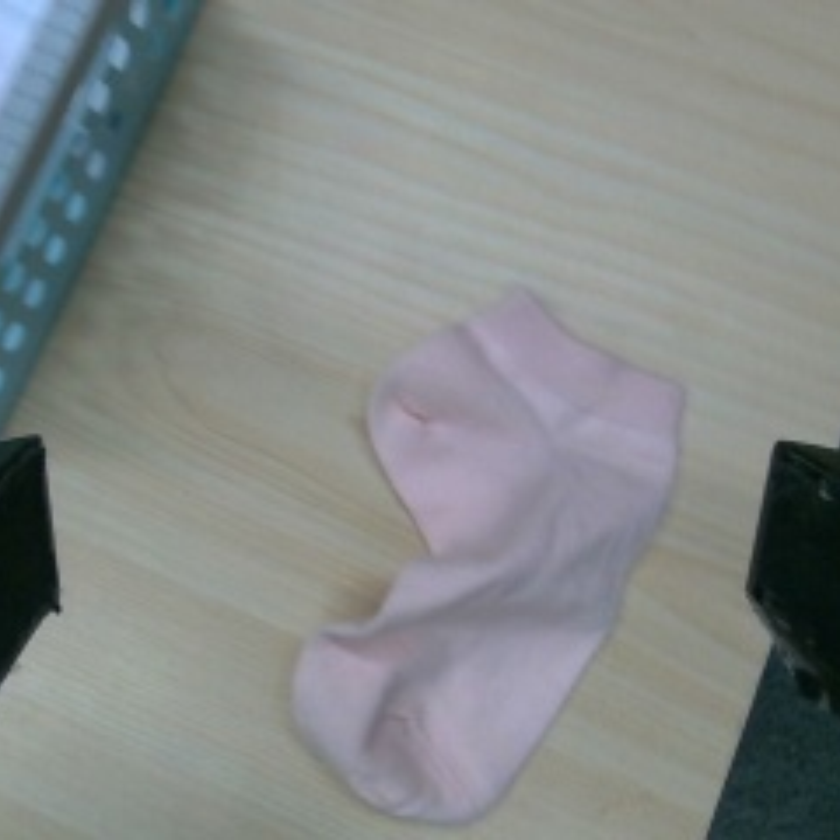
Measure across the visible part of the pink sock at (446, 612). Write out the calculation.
True size ≈ 15.5 cm
Endpoints: (363, 797), (569, 341)
Apparent size = √((569 − 363)² + (797 − 341)²) = 500 px
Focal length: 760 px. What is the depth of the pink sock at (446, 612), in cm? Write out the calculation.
Distance = focal length × true size ÷ apparent size = 760 × 15.5 ÷ 500 = 23.6 cm
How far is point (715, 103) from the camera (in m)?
0.255
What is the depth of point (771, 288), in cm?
24.5
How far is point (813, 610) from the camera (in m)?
0.082
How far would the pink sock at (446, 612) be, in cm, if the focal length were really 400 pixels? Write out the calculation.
Distance = focal length × true size ÷ apparent size = 400 × 15.5 ÷ 500 = 12.4 cm
